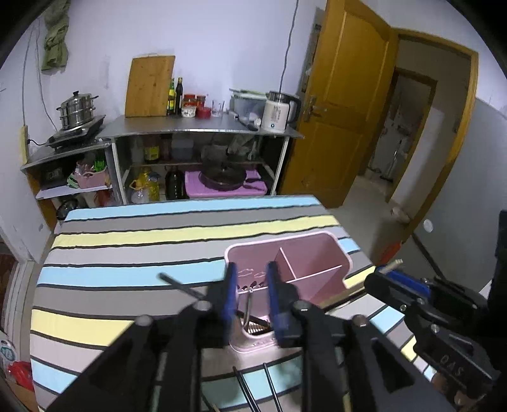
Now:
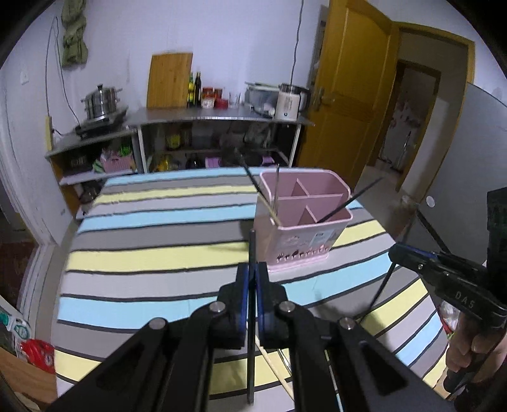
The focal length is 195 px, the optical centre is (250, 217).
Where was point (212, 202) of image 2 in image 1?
[176, 255]
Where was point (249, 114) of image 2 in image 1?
[233, 125]
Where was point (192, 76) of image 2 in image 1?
[174, 81]
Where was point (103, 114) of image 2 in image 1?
[78, 124]
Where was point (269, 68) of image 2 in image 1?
[256, 73]
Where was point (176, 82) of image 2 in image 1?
[156, 88]
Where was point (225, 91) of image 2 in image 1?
[208, 98]
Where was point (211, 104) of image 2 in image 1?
[192, 113]
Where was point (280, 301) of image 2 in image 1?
on the gripper
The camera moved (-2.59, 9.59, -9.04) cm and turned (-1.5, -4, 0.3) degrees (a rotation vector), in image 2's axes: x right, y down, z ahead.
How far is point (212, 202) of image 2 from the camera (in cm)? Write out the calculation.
Same point in image 1: (176, 255)
Lens distortion: too large to triangulate
Depth by eye: about 43.6 cm
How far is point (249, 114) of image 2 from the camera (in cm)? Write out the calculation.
Same point in image 1: (233, 125)
Lens distortion: too large to triangulate
Depth by eye: about 112.0 cm
